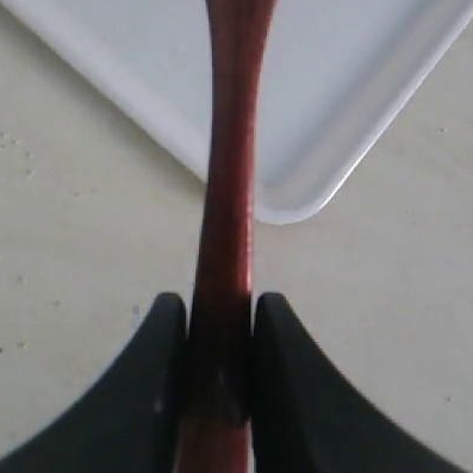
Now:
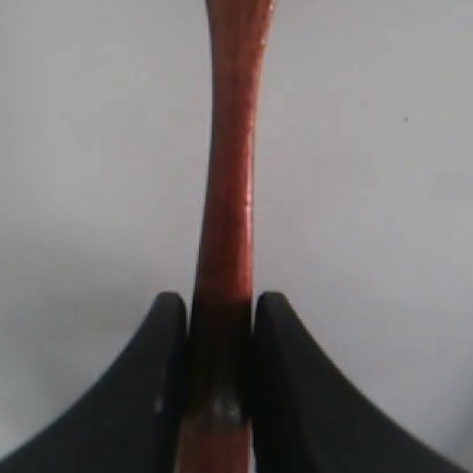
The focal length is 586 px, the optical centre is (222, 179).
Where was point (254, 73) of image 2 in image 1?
moved
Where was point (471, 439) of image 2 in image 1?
[333, 114]
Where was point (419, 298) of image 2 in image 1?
[320, 51]
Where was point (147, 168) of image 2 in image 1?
out of view
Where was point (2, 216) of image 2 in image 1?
out of view
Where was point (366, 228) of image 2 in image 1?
[302, 16]
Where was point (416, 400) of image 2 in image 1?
[312, 94]
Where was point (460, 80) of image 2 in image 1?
out of view
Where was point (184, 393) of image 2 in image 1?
on the gripper
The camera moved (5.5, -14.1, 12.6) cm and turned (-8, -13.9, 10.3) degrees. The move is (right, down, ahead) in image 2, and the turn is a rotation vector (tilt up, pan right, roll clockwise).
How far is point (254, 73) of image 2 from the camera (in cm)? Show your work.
Same point in image 1: it moved, so can't triangulate
Estimated depth ~ 10.4 cm
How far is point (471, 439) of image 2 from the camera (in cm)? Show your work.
Same point in image 1: (333, 114)
Lens distortion: small
Without the rotation = (333, 114) rotated by (8, 13.9, -10.3) degrees = (473, -14)
Disparity in y = -14 - 439 = -453 px
Pixels from centre = -14 - 179 = -193 px
Depth = (focal length * move down - pixels from centre * move ahead) / disparity = (586 * (-14.1) - (-193) * 12.6) / (-453) = (-8262.6 - (-2431.8)) / (-453) = -5830.8 / (-453) = 12.9 cm
